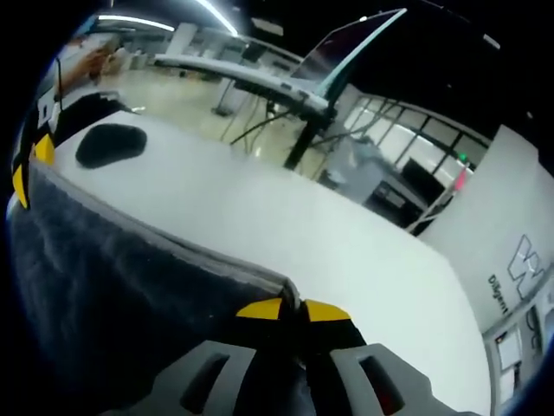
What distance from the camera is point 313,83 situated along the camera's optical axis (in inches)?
8.91

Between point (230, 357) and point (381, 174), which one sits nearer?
point (230, 357)

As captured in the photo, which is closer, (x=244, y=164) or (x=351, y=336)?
(x=351, y=336)

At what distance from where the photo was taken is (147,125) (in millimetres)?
198

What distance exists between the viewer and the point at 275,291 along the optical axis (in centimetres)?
12.0

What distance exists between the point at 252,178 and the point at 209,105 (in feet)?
11.114

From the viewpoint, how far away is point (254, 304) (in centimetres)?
8.9

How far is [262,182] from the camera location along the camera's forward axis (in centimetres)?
23.9

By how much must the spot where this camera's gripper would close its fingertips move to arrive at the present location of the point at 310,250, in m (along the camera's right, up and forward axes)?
(0.011, 0.020, 0.061)

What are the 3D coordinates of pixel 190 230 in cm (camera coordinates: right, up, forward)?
(-7.9, -1.2, 13.2)

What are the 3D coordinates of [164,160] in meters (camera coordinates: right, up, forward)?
(-0.144, 0.064, 0.170)

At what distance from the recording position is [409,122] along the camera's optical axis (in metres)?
3.101

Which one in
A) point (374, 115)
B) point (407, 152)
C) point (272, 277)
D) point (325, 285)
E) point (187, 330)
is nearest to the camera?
point (187, 330)

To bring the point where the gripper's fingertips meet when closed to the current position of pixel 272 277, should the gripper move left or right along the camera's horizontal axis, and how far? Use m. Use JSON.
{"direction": "left", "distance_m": 0.023}

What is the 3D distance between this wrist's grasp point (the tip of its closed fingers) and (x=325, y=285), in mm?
42

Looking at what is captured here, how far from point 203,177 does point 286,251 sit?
0.121 metres

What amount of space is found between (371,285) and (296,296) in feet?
0.433

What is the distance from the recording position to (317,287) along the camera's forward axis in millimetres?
156

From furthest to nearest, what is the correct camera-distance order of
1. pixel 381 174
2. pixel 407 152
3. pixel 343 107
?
pixel 343 107 > pixel 407 152 > pixel 381 174

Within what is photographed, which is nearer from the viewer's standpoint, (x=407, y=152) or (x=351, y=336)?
(x=351, y=336)

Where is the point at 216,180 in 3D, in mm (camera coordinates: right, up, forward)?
(-82, 40, 193)

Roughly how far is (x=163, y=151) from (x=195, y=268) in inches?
6.43

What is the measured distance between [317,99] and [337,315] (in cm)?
25.0

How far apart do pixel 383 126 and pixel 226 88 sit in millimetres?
3639

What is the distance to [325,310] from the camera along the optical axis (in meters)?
0.087

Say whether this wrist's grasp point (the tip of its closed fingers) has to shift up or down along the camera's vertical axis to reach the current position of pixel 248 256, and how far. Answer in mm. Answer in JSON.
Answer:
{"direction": "up", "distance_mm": 22}

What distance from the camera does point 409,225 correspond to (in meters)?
2.052
